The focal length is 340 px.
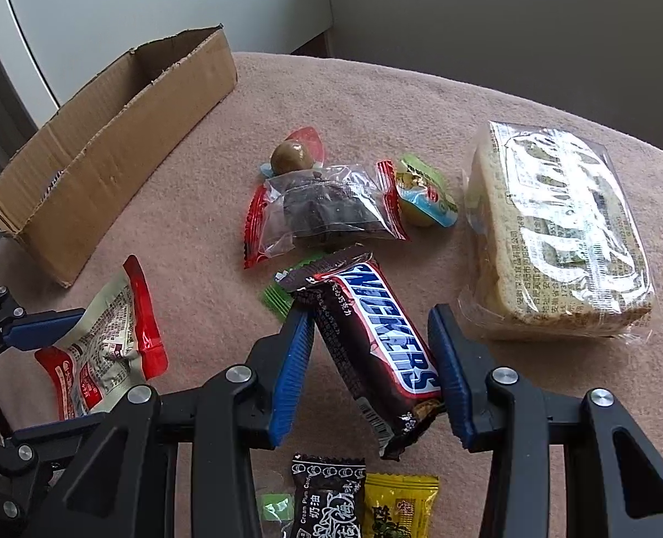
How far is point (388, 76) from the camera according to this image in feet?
0.833

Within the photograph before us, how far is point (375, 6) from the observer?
22.23 inches

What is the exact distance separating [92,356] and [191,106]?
21.6cm

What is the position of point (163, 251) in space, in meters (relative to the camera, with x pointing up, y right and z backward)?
(0.008, -0.105, -0.194)

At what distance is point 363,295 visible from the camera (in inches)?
4.40

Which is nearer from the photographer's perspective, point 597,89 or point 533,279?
point 533,279

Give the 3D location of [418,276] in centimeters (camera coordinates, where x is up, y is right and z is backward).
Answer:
(-0.4, 4.1, -15.9)

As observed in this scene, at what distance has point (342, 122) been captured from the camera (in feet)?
0.748

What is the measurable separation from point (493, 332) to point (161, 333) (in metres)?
0.161

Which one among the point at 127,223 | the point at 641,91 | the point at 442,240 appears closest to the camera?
the point at 442,240

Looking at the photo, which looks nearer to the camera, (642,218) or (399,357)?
(399,357)

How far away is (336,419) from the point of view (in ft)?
0.428

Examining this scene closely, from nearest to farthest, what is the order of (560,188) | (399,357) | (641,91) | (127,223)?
(399,357) → (560,188) → (127,223) → (641,91)

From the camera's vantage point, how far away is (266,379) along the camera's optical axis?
0.083 metres

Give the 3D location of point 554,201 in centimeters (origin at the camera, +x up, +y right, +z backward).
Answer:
(2.7, 9.6, -12.2)

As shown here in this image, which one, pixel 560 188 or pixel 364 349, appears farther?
pixel 560 188

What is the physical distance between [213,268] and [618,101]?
74.7 cm

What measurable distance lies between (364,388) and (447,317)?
0.035 meters

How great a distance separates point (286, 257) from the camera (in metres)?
0.176

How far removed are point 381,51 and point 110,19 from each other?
1.945 ft

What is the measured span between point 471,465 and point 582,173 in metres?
0.142

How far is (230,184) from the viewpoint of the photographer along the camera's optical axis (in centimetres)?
21.6

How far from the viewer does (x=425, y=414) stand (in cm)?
8.7
